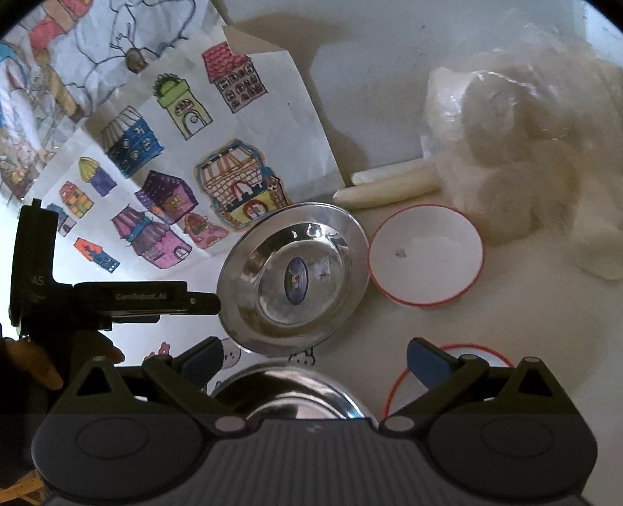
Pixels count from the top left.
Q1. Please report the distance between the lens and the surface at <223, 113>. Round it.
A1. 21 cm

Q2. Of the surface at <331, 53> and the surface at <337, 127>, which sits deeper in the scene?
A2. The surface at <337, 127>

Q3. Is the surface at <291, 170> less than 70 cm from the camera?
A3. Yes

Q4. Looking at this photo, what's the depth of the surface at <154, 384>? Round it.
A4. 7 cm

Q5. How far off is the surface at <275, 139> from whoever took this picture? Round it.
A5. 24 cm

